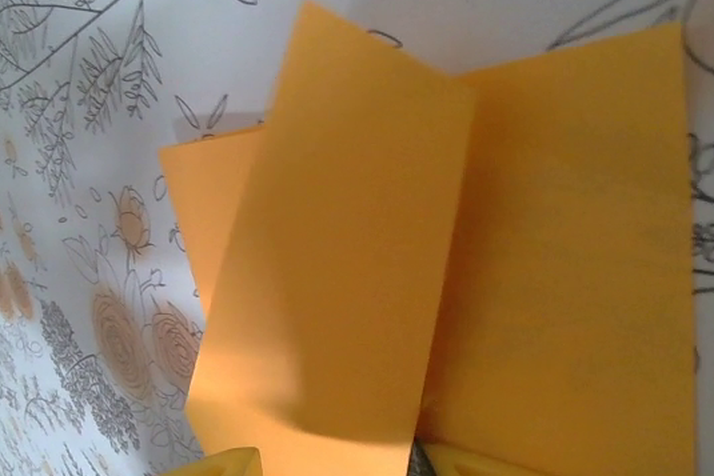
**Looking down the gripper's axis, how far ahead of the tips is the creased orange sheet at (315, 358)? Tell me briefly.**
Roughly 13 mm.

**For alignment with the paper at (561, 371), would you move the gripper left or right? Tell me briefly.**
Should be right.

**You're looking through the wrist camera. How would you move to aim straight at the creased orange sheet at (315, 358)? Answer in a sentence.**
Adjust 4 mm left and 15 mm up.

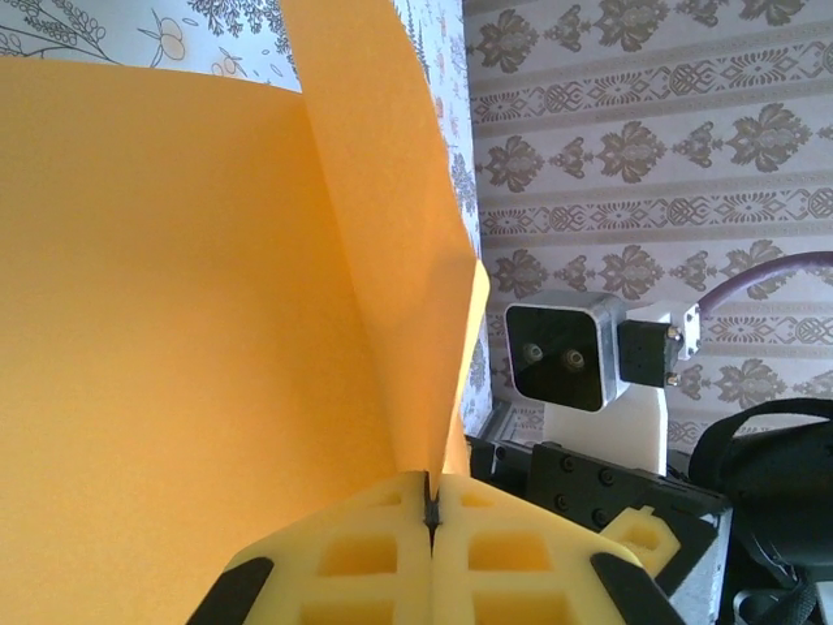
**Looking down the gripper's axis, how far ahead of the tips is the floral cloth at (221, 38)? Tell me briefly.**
Roughly 179 mm.

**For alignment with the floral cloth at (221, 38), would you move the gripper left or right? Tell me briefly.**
Should be left.

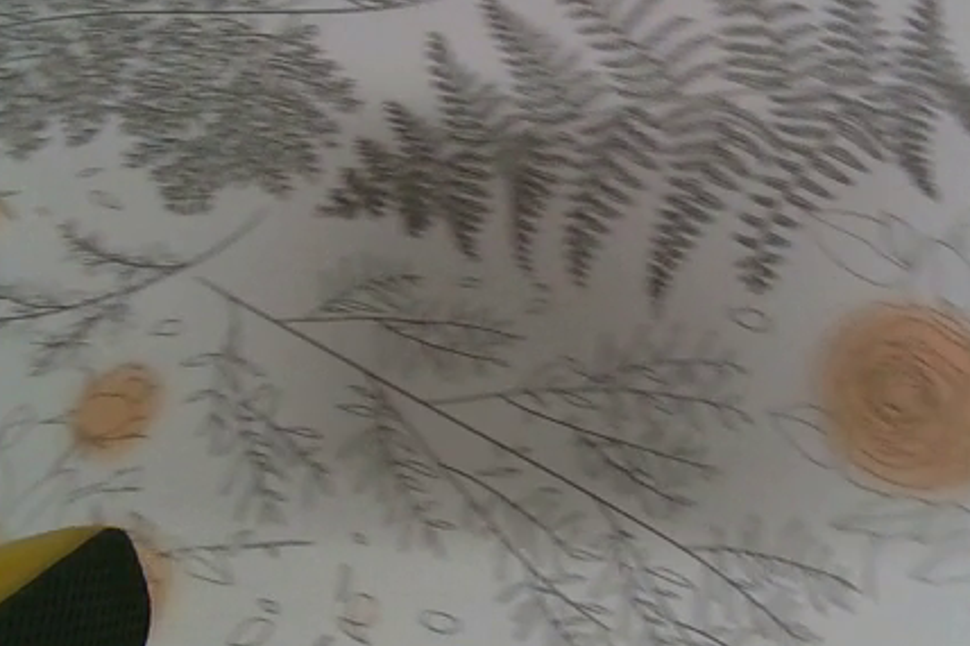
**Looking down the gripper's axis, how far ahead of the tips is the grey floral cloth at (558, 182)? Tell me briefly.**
Roughly 124 mm.

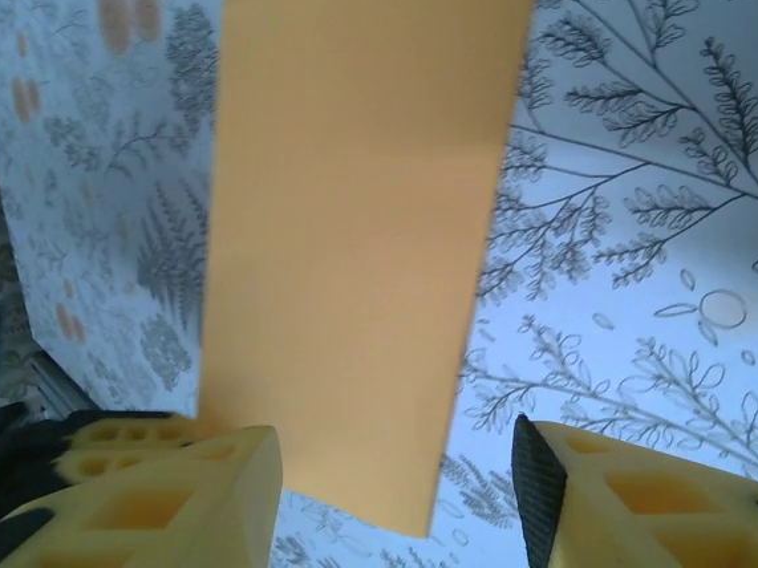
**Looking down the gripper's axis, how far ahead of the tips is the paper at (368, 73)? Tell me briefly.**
Roughly 86 mm.

